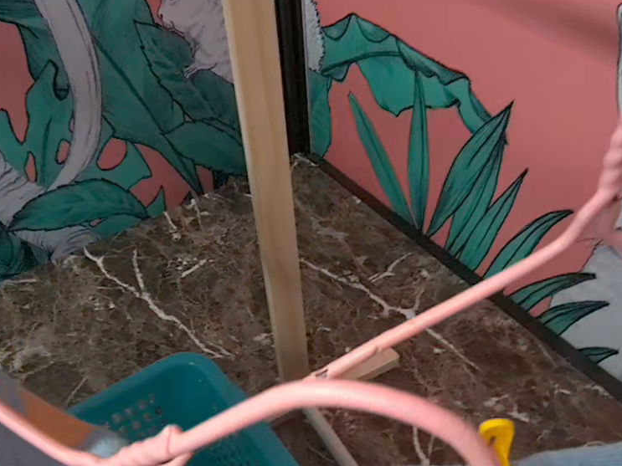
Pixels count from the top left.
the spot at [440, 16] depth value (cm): 61.7
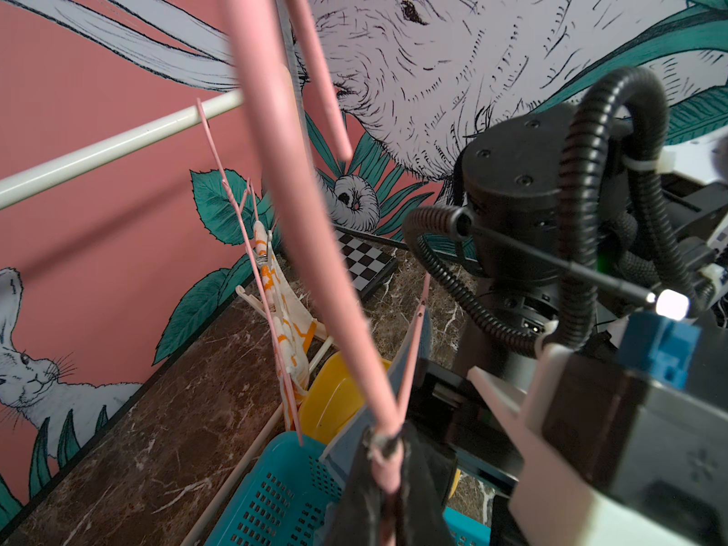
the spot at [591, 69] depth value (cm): 47.5
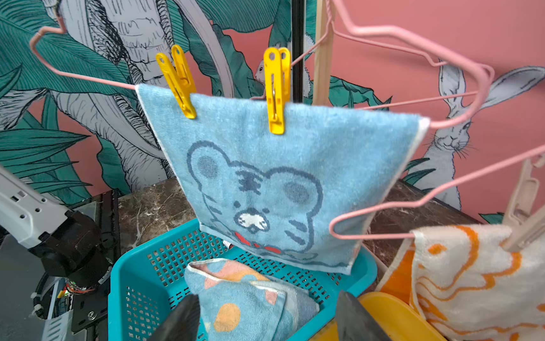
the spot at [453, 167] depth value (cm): 51.0
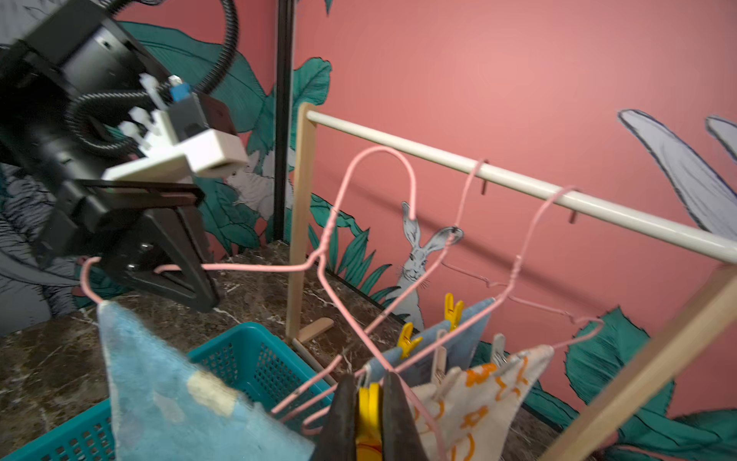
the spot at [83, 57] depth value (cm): 17.9
